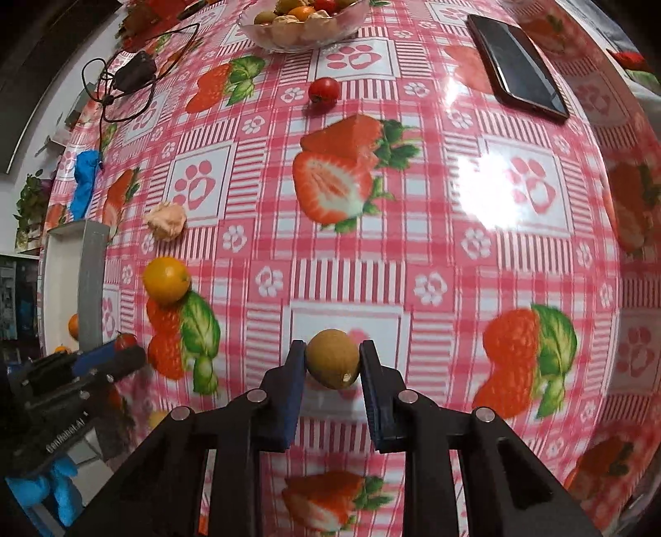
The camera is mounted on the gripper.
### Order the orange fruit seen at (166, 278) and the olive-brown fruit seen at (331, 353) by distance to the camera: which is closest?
The olive-brown fruit.

